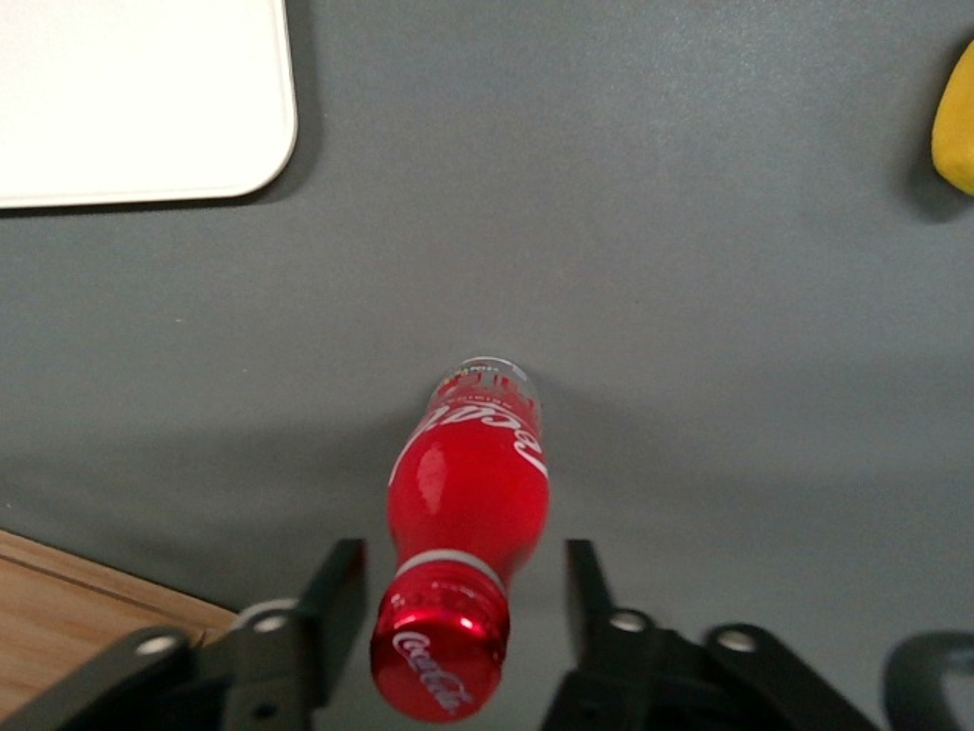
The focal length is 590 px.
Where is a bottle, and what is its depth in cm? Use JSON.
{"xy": [467, 483], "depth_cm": 16.9}
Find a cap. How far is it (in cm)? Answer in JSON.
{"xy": [445, 620], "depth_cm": 12.0}
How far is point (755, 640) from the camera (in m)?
0.096
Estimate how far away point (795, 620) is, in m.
0.318
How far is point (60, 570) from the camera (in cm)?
29.4
